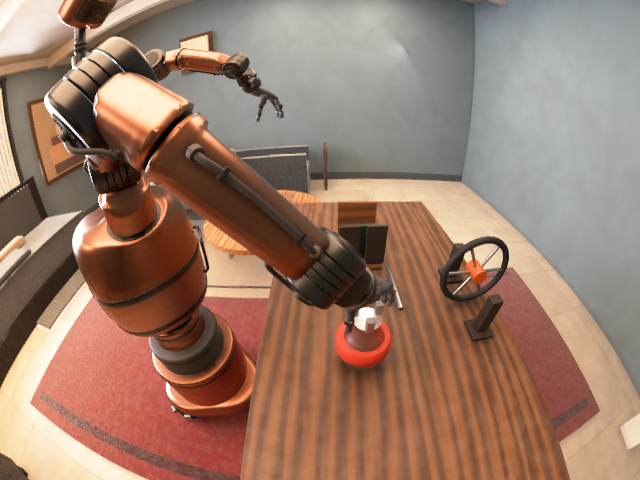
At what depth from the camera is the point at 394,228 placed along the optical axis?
1.034 m

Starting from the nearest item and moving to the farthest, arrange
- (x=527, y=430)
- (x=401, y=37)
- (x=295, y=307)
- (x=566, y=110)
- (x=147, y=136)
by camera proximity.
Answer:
(x=147, y=136) < (x=527, y=430) < (x=295, y=307) < (x=566, y=110) < (x=401, y=37)

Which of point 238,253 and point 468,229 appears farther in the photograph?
point 468,229

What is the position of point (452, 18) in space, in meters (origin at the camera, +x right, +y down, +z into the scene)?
(2.005, -3.352, 2.371)

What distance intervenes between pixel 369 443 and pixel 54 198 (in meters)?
5.196

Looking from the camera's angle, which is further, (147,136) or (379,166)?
(379,166)

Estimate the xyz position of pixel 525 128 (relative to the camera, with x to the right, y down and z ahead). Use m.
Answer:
(2.473, -1.342, 2.104)

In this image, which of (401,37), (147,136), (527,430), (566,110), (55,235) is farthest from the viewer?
(401,37)

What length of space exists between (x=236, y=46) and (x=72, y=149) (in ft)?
12.723

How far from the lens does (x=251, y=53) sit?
2.809 meters

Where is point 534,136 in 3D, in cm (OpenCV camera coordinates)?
(247.6, -119.5, 198.2)

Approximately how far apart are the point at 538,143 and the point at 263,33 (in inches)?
149.92

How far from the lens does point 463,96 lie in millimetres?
3083

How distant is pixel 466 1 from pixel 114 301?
16.568ft

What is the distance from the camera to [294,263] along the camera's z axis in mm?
220

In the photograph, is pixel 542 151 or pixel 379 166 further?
pixel 379 166

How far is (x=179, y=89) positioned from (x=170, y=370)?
156.18 inches

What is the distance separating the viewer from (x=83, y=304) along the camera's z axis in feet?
5.350

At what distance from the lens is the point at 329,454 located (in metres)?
0.357

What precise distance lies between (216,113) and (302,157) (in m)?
1.756

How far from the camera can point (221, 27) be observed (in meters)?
2.529

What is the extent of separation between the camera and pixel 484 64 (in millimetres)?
2526

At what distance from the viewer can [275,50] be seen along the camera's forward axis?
2.806 m
